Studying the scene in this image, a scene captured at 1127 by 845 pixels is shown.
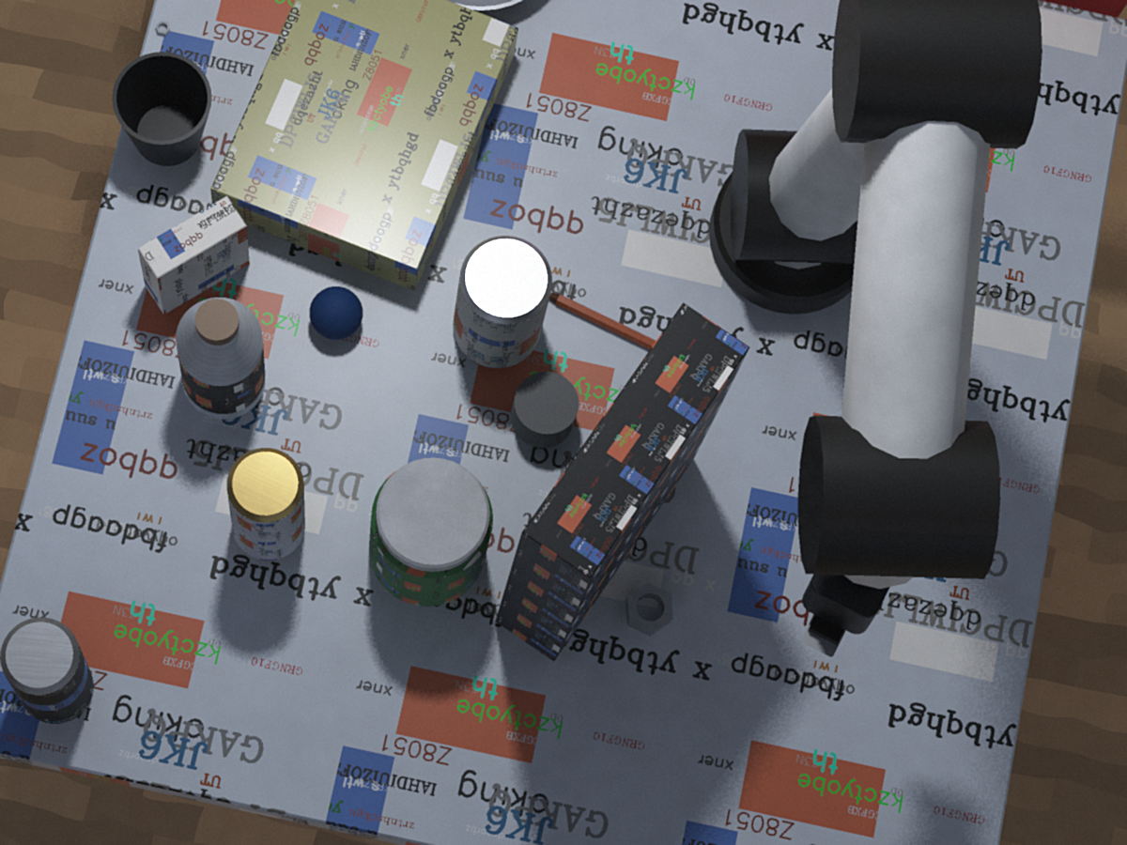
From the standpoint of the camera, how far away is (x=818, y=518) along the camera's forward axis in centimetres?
169.5

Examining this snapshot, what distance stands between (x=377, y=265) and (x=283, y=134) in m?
0.12

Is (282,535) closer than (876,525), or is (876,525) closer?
(876,525)

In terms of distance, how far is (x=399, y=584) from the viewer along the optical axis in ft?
6.79

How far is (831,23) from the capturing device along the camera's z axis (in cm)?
227.0

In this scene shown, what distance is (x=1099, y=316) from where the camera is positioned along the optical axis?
311.2 centimetres

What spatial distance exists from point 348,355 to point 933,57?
66.5 cm

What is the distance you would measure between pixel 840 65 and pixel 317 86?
0.58 metres

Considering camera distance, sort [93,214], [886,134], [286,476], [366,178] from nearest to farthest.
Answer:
[886,134], [286,476], [366,178], [93,214]

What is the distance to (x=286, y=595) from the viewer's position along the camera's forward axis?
2120 mm

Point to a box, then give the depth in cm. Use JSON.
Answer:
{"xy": [365, 128], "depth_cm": 216.0}

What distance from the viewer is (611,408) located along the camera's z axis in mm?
1865

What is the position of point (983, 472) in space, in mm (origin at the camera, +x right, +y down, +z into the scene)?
(244, 29, 1691)

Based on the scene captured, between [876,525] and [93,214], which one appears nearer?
[876,525]

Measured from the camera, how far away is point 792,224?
2.08 meters

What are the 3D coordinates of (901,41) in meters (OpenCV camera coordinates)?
(0.190, -0.214, 1.636)

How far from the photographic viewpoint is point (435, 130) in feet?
7.10

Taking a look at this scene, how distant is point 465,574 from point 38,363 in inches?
42.58
